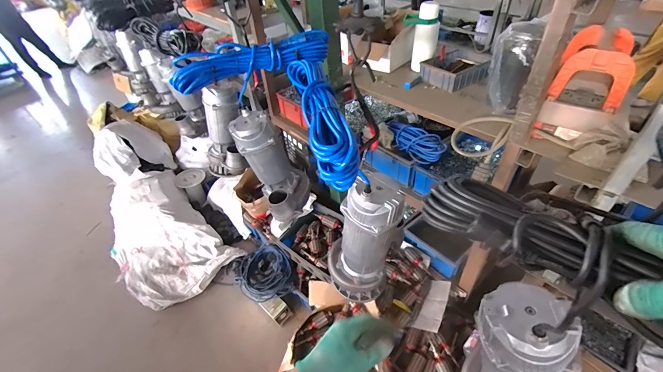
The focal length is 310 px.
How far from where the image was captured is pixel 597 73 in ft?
2.482

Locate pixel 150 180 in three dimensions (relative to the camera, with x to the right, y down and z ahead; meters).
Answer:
(-1.262, -0.038, 2.163)

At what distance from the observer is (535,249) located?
0.980 ft

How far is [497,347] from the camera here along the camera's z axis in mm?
466

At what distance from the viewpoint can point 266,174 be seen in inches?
40.76

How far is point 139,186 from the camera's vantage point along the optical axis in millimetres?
2121

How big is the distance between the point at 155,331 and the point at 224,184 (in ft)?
3.153

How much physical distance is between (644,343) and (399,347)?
82.1cm

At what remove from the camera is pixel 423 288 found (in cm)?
142.8

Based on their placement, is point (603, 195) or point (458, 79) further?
point (458, 79)

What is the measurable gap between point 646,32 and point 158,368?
93.55 inches

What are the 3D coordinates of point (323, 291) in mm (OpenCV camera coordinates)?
(-34, 464, 1367)

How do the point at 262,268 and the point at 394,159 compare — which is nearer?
the point at 394,159

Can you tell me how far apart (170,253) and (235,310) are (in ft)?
1.920

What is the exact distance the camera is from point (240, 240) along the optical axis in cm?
204.7

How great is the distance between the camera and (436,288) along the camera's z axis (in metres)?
1.437

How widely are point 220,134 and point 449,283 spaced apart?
1.217 meters

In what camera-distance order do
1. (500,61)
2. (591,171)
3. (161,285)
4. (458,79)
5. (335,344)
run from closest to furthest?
(335,344) → (591,171) → (500,61) → (458,79) → (161,285)

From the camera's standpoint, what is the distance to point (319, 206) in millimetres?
1717

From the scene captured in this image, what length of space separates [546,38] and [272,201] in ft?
2.746

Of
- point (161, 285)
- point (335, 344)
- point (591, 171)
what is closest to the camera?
point (335, 344)

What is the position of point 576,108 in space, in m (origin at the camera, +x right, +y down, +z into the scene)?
(0.645, -0.206, 0.817)

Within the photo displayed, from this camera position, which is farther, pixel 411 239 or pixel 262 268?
pixel 262 268
